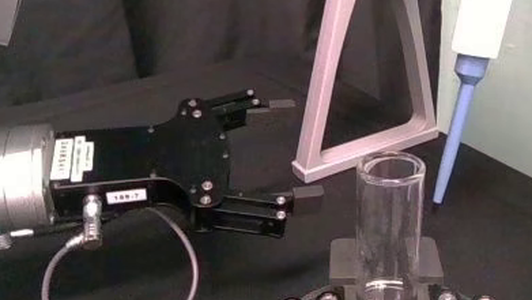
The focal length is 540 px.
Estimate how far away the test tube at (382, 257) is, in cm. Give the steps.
Actual size ≈ 1.6 cm
Edges: (356, 257), (417, 258)
Size in pixels = sqrt((417 - 356)^2 + (258 - 257)^2) = 61 px
Depth = focal length * actual size / size in pixels = 540 * 1.6 / 61 = 14.2 cm
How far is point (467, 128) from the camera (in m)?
1.012
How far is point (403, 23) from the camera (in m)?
0.519
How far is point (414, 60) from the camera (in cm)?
53.8
